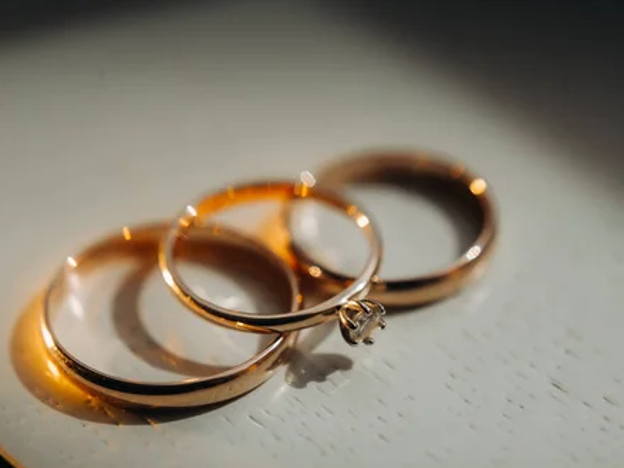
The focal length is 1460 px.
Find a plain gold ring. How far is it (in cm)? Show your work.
Location: (174, 389)
Endpoints: (43, 309), (284, 349)
Span in the image = √((284 − 43)² + (349 − 309)²) = 244 px
Physical span ≈ 1.9 cm
Depth = focal length × physical span ÷ span in the image = 1460 × 1.9 ÷ 244 = 11.4 cm
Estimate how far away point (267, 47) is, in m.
0.155
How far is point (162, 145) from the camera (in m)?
0.141
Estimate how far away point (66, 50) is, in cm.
15.1
